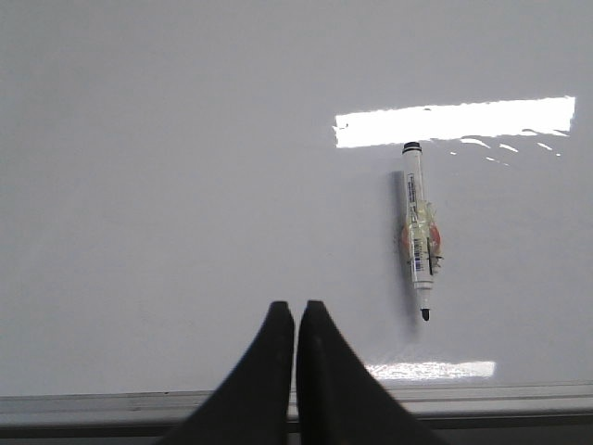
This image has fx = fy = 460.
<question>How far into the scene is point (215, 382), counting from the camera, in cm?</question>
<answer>33.1 cm.</answer>
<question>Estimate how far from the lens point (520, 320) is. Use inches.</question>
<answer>13.2 in.</answer>
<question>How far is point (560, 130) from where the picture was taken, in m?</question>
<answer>0.391 m.</answer>
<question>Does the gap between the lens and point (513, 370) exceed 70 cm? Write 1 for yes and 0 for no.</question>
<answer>0</answer>
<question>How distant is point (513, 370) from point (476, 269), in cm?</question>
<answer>7.3 cm.</answer>
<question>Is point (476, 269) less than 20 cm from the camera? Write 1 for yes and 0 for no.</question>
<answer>0</answer>
